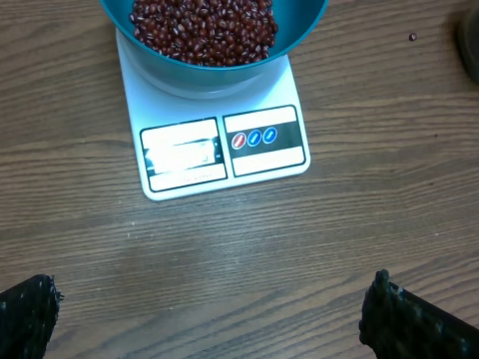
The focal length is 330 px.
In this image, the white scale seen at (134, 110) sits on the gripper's left.
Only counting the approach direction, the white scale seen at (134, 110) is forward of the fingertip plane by 20.8 cm.
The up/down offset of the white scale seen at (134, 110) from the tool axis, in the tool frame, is 0.3 cm up.
